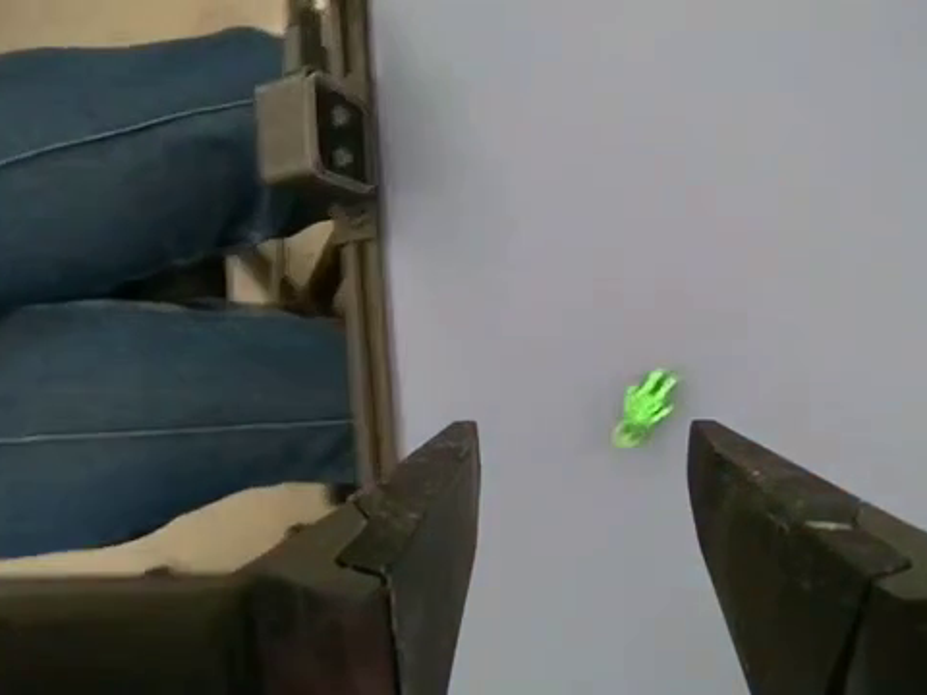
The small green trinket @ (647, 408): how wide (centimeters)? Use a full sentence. The true width of the small green trinket @ (647, 408) is 2.0 cm.
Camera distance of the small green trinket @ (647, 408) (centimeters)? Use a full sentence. The distance from the camera to the small green trinket @ (647, 408) is 26.1 cm.
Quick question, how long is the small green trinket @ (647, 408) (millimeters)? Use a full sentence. Judging from the image, the small green trinket @ (647, 408) is about 33 mm long.
